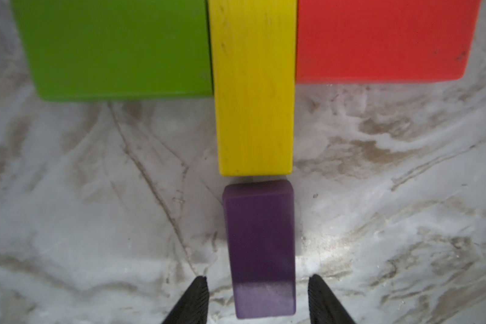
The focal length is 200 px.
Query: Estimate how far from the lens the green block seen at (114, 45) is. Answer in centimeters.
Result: 6.7 centimeters
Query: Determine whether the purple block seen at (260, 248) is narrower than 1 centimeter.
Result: No
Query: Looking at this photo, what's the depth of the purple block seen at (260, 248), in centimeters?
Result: 8.8 centimeters
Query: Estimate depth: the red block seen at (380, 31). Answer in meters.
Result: 0.068 meters
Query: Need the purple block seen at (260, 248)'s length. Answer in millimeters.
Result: 62 millimeters
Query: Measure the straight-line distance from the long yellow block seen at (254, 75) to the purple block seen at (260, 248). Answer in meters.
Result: 0.065 meters
